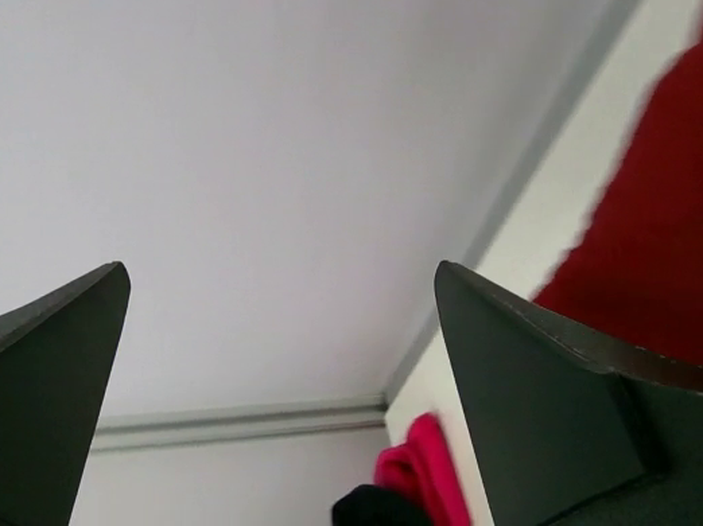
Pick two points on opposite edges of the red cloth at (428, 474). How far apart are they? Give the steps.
Real size ≈ 5.2 cm
Endpoints: (388, 488), (453, 467)
Apparent size = √((453 - 388)² + (488 - 467)²) = 68 px
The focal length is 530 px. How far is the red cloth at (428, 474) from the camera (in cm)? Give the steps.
Depth = focal length · real size / apparent size = 530 · 5.2 / 68 = 40.5 cm
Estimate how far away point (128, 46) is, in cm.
23.7
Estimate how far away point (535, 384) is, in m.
0.09
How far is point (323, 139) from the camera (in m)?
0.29
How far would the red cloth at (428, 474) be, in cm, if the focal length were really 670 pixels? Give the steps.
Depth = focal length · real size / apparent size = 670 · 5.2 / 68 = 51.2 cm
